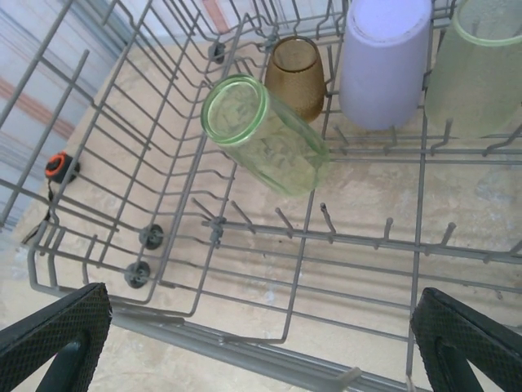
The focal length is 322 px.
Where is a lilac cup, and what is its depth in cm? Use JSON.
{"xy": [383, 61], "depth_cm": 25.3}
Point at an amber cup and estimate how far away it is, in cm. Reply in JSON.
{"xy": [296, 75], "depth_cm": 32.2}
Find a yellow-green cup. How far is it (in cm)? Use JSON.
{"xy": [265, 135], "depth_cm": 25.7}
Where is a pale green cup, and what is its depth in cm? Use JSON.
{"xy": [482, 69], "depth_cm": 23.7}
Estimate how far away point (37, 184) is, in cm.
66.7
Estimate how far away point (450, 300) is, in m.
0.08
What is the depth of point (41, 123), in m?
0.67
